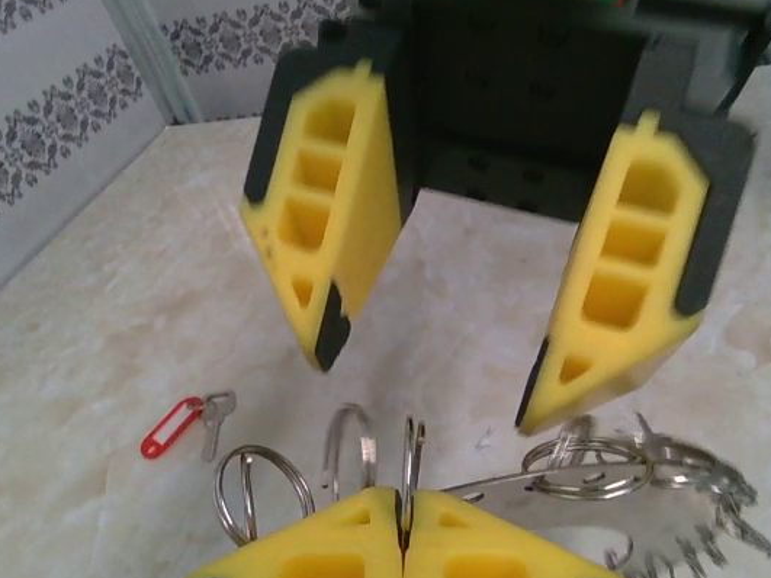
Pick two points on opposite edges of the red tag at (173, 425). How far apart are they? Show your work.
Physical size ≈ 4.8 cm
Opposite edges: (144, 456), (199, 398)
Size in the image = √((199 - 144)² + (456 - 398)²) = 80 px
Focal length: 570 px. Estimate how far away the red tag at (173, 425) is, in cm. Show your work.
Depth = focal length · physical size / size in the image = 570 · 4.8 / 80 = 34.2 cm
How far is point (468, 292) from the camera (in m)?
0.40
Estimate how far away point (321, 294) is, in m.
0.12
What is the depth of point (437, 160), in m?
0.17
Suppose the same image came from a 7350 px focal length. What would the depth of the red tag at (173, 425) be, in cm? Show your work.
Depth = focal length · physical size / size in the image = 7350 · 4.8 / 80 = 441.0 cm
